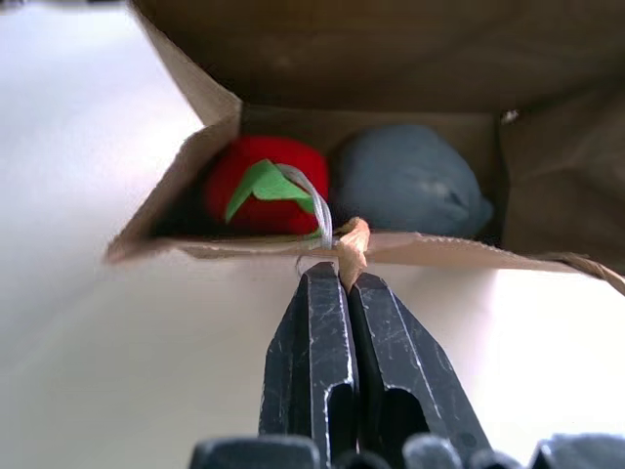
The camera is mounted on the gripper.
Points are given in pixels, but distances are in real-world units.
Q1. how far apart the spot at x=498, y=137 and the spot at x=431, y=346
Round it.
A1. 19 cm.

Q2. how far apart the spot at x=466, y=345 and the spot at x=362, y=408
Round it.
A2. 16 cm.

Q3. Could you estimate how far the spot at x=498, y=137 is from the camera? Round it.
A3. 22 cm.

